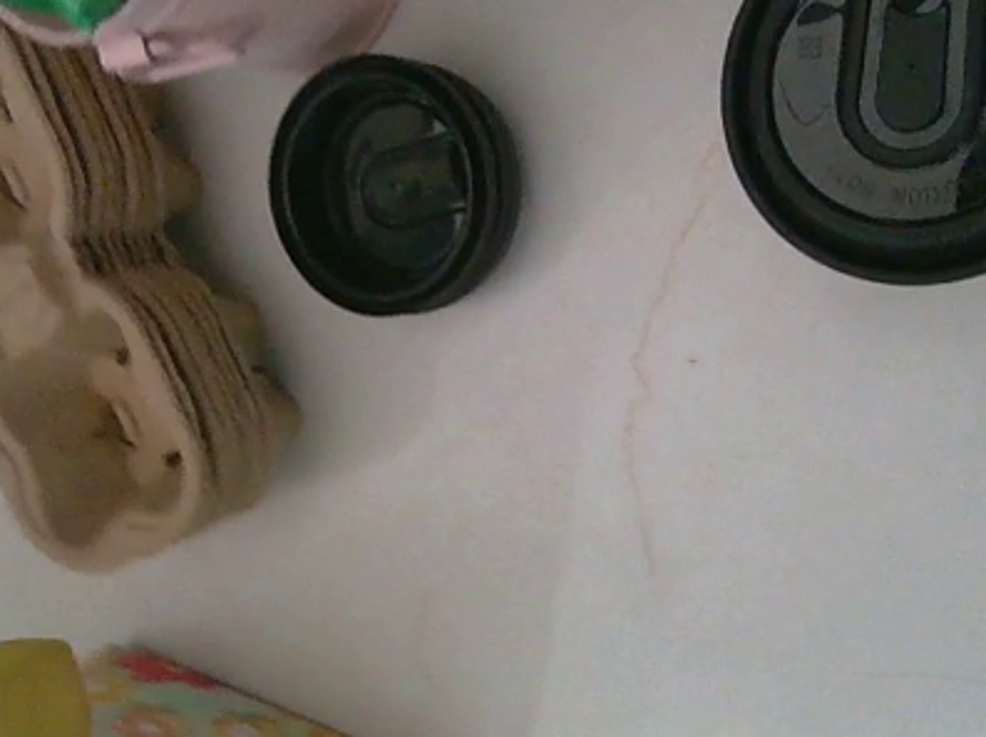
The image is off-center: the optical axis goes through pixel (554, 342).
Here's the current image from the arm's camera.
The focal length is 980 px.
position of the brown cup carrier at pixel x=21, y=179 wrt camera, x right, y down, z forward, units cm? (-21.9, -6.7, 39.9)
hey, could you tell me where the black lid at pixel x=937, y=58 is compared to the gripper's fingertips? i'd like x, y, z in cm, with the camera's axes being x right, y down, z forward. (7.8, -9.3, 10.8)
